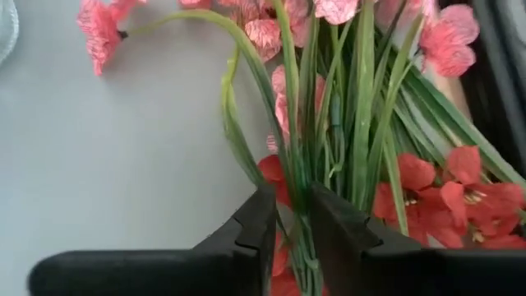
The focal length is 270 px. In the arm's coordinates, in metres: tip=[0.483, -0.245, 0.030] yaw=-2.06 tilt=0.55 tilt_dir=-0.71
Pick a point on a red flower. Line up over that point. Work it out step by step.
Red flower: at (269, 164)
Spot straight below the gripper: (288, 193)
Error right in the picture ≈ -0.007 m
Error up in the picture ≈ 0.012 m
Picture right, in the arm's axes = (cos(yaw), sin(yaw)) = (cos(-2.06), sin(-2.06)) = (-0.470, -0.883)
Picture up, in the arm's axes = (-sin(yaw), cos(yaw)) = (0.883, -0.470)
Move = error right × picture right + error up × picture up = -0.007 × (-0.470, -0.883) + 0.012 × (0.883, -0.470) = (0.014, 0.001) m
New position = tip + move = (0.483, -0.245) + (0.014, 0.001) = (0.497, -0.244) m
Distance to move = √(0.014² + 0.001²) = 0.014 m
Lined up to begin with (within 0.02 m)? 0.014 < 0.02, so yes
